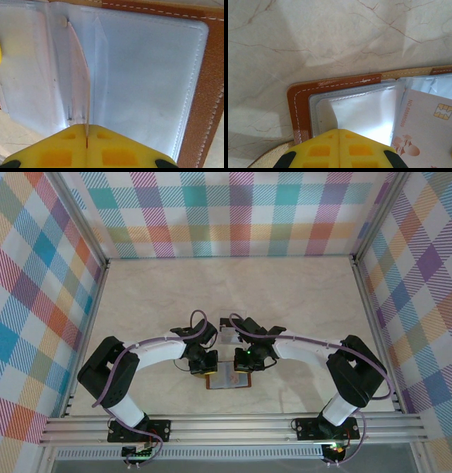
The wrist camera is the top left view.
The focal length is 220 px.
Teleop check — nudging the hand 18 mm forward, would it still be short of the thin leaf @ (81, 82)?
Yep
